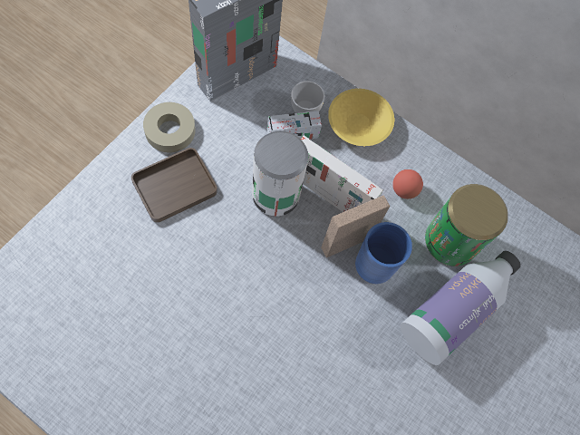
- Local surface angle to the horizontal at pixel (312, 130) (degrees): 89
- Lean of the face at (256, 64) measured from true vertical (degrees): 0
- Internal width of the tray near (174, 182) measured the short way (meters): 0.07
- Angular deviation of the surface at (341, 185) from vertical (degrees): 0
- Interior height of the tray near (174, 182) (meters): 0.01
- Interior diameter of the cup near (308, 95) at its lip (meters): 0.04
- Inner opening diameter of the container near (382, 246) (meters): 0.05
